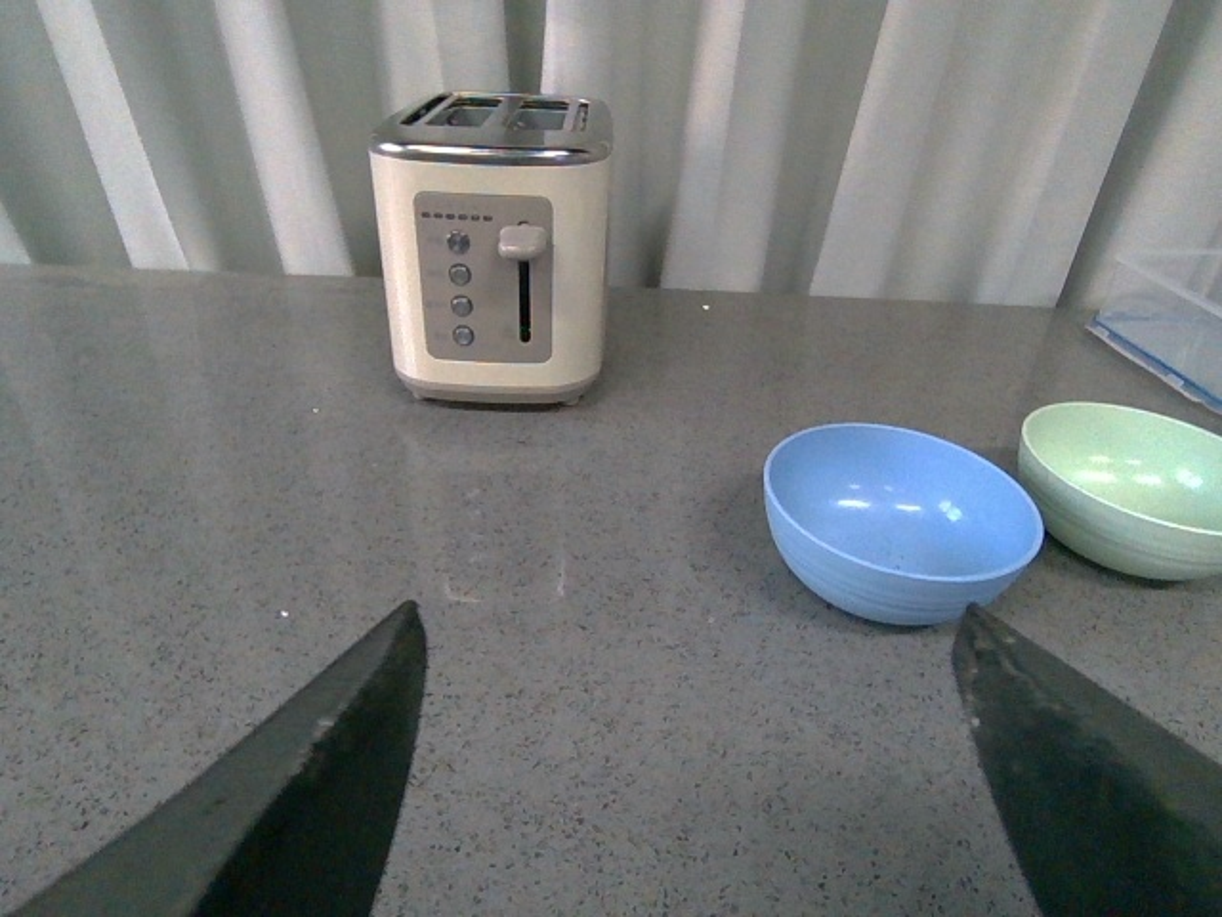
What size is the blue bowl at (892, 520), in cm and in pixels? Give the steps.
Real size: about 12.8 cm
Edges: (770, 524), (1041, 524)
Size in pixels = 1041 - 770 = 271 px
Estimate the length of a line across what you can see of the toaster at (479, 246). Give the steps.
Real size: about 14.1 cm
Edges: (381, 244), (604, 250)
Size in pixels = sqrt((604 - 381)^2 + (250 - 244)^2) = 223 px
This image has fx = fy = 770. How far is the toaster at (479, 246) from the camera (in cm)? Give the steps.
Distance from the camera = focal length * real size / size in pixels = 770 * 14.1 / 223 = 48.7 cm
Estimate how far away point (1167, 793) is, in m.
0.068
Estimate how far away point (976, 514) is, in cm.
40.0
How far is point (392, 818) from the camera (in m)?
0.090
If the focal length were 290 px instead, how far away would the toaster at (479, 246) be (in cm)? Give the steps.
Distance from the camera = focal length * real size / size in pixels = 290 * 14.1 / 223 = 18.3 cm
